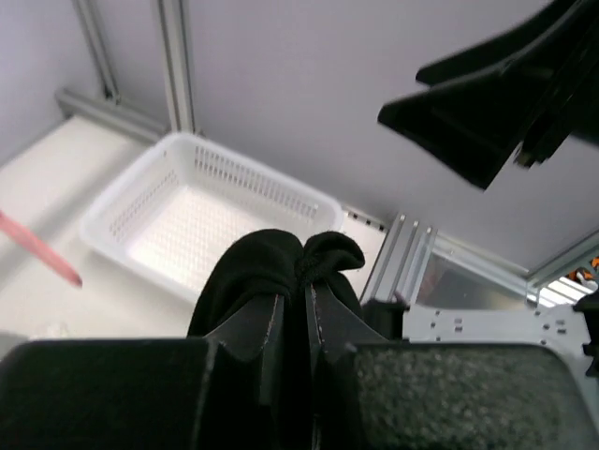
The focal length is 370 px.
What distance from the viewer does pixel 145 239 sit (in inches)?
25.21

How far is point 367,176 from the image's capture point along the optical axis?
735 mm

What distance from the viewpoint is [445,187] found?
26.38 inches

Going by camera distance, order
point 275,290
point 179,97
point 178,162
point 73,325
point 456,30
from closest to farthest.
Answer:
1. point 275,290
2. point 456,30
3. point 73,325
4. point 179,97
5. point 178,162

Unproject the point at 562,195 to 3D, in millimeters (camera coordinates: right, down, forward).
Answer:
(415, -56, 577)

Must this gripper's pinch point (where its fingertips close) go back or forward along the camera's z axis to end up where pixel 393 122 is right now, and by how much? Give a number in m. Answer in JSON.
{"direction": "forward", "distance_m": 0.085}

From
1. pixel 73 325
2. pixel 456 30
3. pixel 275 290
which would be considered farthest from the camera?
pixel 73 325

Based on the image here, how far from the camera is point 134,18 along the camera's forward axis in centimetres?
69.6

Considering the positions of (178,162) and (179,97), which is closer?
(179,97)

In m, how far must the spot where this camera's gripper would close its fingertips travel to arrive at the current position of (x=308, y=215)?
0.512

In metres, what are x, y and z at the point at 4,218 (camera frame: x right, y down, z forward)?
(-0.496, -0.020, 0.605)

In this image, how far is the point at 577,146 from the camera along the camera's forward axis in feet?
1.679

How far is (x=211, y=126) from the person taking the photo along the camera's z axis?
82.2 cm

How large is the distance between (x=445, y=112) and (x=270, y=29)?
1.583ft

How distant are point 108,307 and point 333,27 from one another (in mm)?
552

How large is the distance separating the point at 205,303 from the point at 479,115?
17.5 centimetres

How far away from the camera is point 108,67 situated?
815 millimetres

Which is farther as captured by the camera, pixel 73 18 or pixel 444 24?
pixel 73 18

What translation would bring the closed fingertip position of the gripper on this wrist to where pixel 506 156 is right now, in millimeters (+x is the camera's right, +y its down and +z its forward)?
(116, -59, 55)

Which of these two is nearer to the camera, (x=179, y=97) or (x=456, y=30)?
(x=456, y=30)

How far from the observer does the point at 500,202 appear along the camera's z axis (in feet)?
2.098

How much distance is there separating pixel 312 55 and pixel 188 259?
0.398 m

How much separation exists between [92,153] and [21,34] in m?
0.224

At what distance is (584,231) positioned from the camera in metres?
0.604

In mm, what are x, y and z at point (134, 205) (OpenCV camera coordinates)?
(-280, -42, 612)

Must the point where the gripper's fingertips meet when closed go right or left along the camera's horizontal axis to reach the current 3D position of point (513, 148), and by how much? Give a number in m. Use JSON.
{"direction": "right", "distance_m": 0.118}

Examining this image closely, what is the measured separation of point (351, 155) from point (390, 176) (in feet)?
0.284
